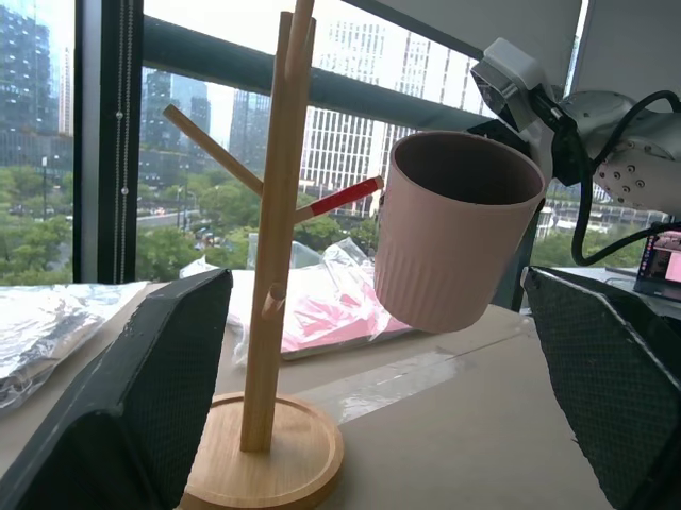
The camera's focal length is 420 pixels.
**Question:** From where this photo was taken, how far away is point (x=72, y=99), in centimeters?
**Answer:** Approx. 70.8 cm.

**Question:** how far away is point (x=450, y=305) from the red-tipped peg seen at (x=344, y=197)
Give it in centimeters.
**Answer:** Approx. 8.8 cm.

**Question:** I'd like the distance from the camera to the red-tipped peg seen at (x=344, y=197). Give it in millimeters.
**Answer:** Approx. 228 mm.

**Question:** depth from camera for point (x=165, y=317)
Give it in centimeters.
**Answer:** Approx. 6.8 cm.

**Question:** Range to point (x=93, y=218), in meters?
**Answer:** Approx. 0.705 m.

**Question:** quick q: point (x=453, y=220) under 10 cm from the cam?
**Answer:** No.

